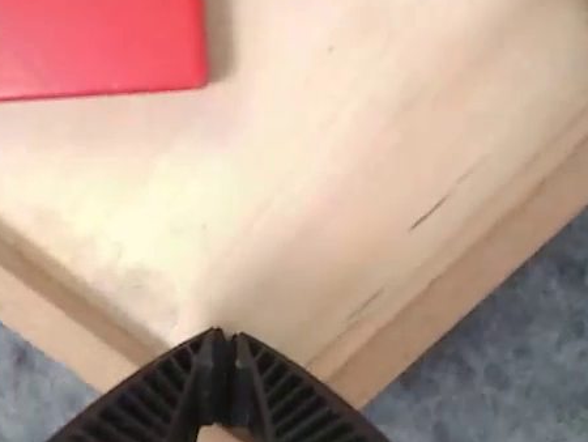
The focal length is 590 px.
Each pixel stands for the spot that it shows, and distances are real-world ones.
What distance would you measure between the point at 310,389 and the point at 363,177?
0.041 meters

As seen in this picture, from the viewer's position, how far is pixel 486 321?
0.400 ft

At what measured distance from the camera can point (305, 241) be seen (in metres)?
0.118

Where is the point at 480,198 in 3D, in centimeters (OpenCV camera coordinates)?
(3.6, -0.4, 11.7)

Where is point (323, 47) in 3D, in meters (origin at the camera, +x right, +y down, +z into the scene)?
(0.005, -0.031, 0.108)

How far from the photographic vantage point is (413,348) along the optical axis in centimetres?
12.0

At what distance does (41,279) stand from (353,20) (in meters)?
0.077

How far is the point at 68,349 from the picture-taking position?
0.114 m

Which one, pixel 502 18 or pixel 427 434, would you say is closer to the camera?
pixel 502 18

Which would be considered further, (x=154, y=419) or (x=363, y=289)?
(x=363, y=289)

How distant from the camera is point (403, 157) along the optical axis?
0.114 meters

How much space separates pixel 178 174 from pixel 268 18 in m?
0.033

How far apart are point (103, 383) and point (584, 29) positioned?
112 mm

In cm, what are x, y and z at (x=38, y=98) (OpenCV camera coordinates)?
(-4.6, -2.2, 10.5)

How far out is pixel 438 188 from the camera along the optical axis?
0.381 ft

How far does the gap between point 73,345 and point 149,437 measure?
32mm

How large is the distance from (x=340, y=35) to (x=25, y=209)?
0.068 m

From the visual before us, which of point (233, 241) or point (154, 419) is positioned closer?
point (154, 419)

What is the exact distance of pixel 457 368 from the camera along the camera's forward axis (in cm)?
12.5

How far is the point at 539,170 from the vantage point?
0.114 m

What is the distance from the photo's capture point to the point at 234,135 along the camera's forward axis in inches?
4.40
